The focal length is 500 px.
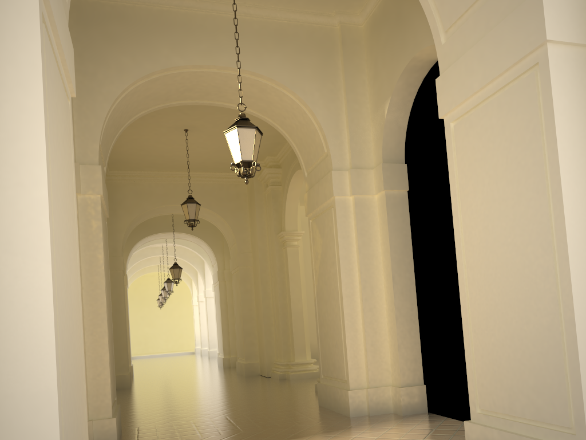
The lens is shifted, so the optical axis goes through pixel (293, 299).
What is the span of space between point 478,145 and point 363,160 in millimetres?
3683

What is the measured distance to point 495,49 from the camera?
14.5ft

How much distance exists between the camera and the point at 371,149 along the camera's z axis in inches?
329

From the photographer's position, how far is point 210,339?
96.2 feet

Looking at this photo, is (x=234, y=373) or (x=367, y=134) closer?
(x=367, y=134)

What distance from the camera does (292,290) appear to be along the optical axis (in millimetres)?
14567

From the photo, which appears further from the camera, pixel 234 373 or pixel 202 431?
pixel 234 373

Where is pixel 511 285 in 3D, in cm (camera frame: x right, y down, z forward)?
(193, -13, 443)

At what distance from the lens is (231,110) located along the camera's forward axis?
11623mm

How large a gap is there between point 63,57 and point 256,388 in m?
9.94

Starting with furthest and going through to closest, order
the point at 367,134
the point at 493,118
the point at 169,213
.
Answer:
the point at 169,213
the point at 367,134
the point at 493,118

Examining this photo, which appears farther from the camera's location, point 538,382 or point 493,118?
point 493,118

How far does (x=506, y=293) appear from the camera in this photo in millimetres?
4497

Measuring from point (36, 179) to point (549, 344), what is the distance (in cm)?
386

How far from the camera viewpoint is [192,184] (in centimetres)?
1608

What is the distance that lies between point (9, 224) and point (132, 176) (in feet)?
44.6

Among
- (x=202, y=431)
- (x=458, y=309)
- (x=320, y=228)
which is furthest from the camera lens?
(x=320, y=228)

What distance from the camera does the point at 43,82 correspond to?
2.87 meters

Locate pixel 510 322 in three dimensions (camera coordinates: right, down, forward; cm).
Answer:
(194, 20, 446)

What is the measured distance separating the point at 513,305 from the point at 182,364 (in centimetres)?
2245

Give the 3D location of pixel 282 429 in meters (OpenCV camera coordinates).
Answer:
(-0.16, 1.91, 7.39)

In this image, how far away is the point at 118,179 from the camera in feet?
50.3

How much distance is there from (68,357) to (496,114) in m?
4.05
